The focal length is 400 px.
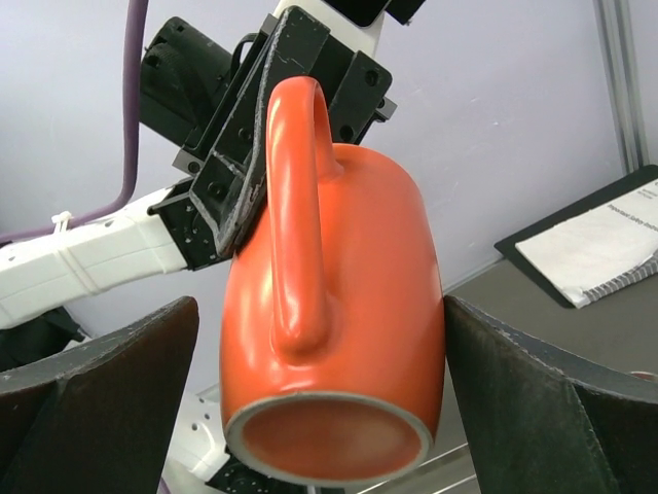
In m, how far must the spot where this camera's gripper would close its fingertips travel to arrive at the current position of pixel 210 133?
0.11

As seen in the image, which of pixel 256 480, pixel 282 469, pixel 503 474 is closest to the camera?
pixel 503 474

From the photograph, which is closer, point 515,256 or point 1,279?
point 1,279

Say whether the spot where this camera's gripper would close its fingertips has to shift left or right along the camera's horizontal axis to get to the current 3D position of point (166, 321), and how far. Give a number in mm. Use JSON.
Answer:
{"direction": "left", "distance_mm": 45}

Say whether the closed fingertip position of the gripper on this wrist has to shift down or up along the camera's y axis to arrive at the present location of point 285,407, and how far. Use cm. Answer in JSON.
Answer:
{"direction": "down", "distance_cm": 1.8}

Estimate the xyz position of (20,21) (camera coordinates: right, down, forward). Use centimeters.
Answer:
(-40.2, -29.9, 52.1)

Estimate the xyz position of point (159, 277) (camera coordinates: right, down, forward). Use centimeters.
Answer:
(-29.5, 4.7, 70.0)

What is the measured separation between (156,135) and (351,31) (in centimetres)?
49.1

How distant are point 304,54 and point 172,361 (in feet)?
0.45

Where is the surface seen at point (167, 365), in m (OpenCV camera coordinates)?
(-0.048, 0.034, 0.119)

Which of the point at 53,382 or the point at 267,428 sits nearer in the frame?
the point at 53,382

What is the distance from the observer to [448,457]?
466mm

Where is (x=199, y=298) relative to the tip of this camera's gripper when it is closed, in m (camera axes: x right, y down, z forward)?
(-0.229, 0.067, 0.577)

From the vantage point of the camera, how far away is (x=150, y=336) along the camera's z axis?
0.11 m

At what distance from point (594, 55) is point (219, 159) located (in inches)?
28.80

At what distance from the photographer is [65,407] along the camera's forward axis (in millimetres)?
73

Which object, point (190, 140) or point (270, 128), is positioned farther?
point (190, 140)

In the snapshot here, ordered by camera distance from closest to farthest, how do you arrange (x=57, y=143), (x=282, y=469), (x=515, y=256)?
(x=282, y=469), (x=57, y=143), (x=515, y=256)

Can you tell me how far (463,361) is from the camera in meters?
0.13

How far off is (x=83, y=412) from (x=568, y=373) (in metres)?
0.10

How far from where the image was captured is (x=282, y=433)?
11.1cm

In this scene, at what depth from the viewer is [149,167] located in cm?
62.4

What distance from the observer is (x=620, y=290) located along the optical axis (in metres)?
0.53

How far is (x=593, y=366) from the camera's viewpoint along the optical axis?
0.09m

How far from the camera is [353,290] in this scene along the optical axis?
105 mm

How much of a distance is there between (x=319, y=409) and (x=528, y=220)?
77.1cm

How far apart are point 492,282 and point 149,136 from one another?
1.938 ft
